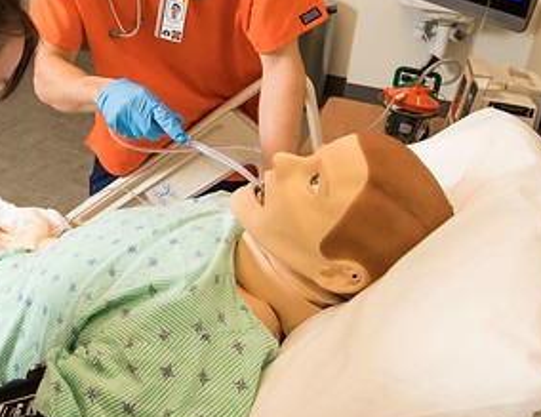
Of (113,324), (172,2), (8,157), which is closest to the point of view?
(113,324)

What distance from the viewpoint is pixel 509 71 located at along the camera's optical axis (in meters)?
1.94

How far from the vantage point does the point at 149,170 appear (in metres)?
1.70

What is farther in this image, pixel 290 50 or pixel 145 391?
pixel 290 50

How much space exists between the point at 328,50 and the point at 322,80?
0.20m

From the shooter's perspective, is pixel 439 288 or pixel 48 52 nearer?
pixel 439 288

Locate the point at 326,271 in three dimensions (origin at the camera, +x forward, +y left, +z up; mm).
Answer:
(1185, -89, -103)

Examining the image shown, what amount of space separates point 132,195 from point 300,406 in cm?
90

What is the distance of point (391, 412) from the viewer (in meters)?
0.88

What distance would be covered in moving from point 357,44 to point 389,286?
3.38 metres

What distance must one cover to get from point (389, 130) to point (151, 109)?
38.3 inches

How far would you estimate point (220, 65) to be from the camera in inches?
65.4

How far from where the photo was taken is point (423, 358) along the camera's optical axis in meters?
0.91

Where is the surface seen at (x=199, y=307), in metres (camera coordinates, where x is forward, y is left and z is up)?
(1.09, 0.12, -0.16)

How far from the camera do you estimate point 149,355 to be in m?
1.00

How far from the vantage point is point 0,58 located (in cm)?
87

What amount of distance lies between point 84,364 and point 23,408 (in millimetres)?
104

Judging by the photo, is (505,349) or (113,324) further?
(113,324)

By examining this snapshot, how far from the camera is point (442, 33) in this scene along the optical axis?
12.3 ft

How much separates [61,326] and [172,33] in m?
0.81

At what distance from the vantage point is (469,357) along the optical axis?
0.88 metres

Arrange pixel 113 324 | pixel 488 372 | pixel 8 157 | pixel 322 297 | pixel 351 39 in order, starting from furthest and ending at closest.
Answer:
pixel 351 39, pixel 8 157, pixel 322 297, pixel 113 324, pixel 488 372

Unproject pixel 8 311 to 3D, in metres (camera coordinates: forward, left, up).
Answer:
(1.13, 0.45, -0.18)
